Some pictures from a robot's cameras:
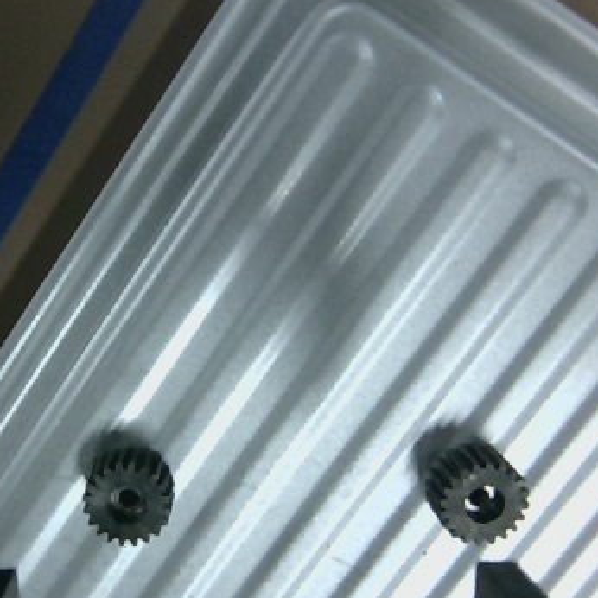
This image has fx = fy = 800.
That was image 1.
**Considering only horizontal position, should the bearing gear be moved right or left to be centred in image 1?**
right

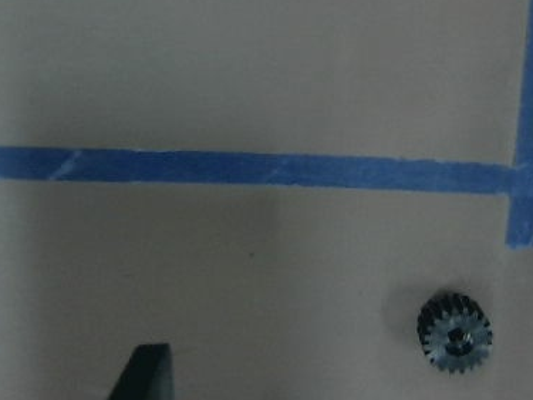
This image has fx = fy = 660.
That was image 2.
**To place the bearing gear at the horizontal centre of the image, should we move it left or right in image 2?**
left

